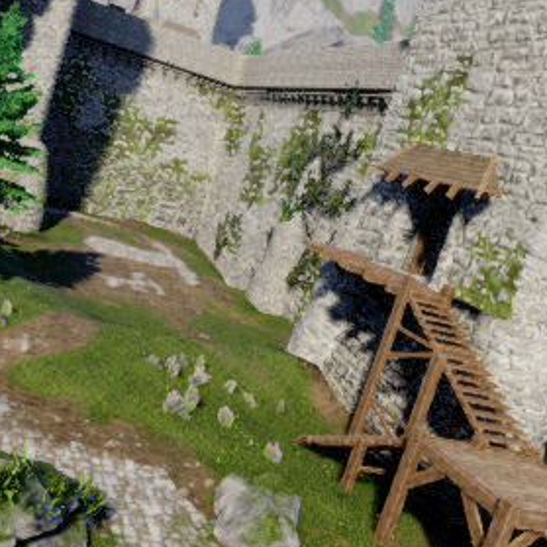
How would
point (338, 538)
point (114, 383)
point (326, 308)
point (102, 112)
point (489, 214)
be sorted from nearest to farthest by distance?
point (338, 538), point (114, 383), point (489, 214), point (326, 308), point (102, 112)

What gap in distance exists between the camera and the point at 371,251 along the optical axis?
27.2m

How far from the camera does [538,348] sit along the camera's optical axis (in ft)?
67.6

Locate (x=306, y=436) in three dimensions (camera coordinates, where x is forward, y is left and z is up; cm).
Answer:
(2212, -91, -533)

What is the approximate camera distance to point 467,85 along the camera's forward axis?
79.5ft

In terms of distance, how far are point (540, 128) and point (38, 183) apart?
92.4 feet

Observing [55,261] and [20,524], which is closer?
[20,524]

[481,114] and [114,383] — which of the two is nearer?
[114,383]

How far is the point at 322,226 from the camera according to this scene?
3632cm

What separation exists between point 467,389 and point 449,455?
3039 millimetres

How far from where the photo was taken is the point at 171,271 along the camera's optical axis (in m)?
39.8

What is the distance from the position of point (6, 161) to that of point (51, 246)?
46.1ft

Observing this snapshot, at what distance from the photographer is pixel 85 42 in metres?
44.7

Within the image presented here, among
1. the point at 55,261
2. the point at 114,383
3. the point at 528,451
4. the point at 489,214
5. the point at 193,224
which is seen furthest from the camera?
the point at 193,224

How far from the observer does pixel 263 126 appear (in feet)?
150

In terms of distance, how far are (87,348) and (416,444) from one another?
449 inches

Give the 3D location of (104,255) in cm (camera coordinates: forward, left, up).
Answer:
(3777, 1056, 115)

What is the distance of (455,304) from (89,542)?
14.7 m

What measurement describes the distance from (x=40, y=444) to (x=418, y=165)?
55.0ft

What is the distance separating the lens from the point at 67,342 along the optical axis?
22.0m

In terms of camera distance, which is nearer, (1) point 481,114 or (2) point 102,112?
(1) point 481,114

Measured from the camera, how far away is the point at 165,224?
1992 inches

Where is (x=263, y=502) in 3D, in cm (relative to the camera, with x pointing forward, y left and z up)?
(1631, 39, -558)
